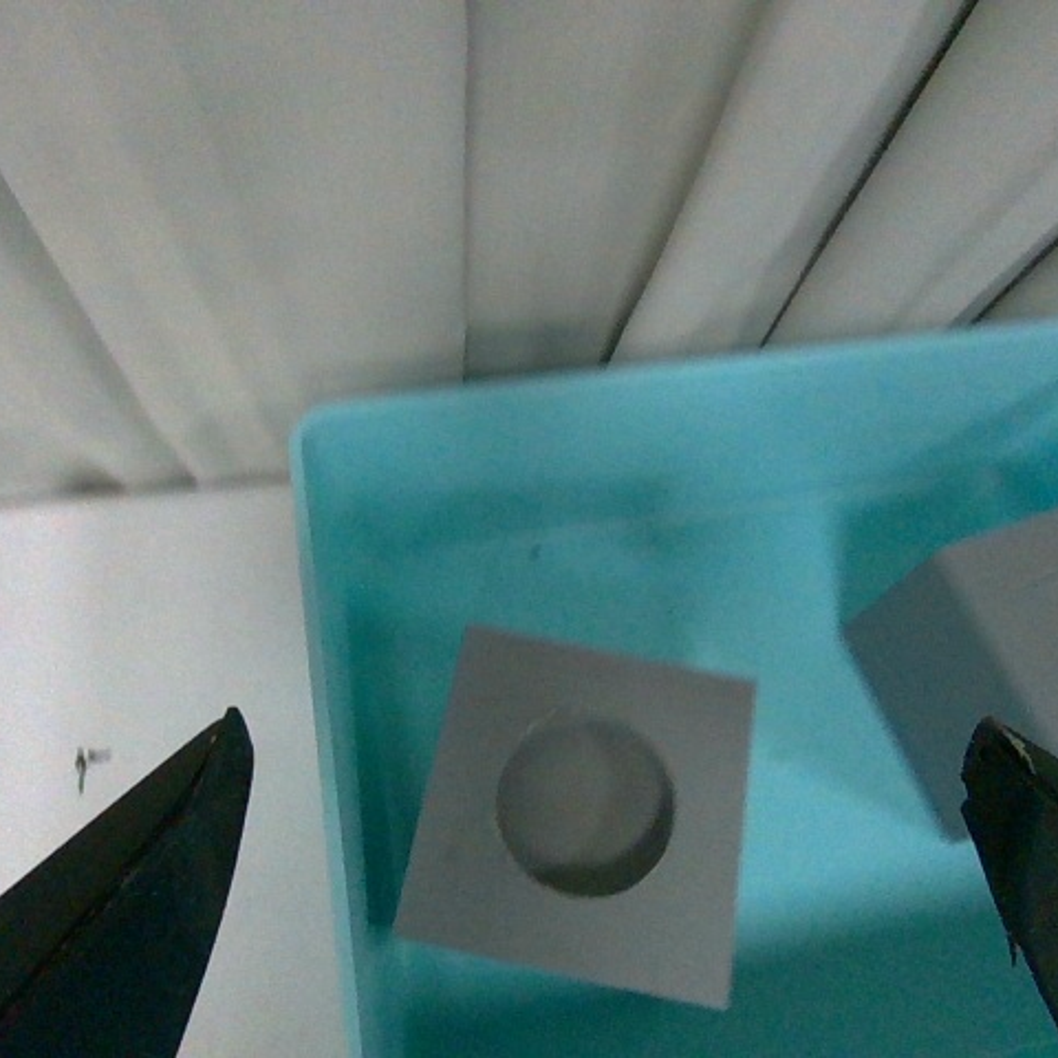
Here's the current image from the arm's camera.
Can the hand, opened 0.16 m, get around the round-recess cube? True or false?
True

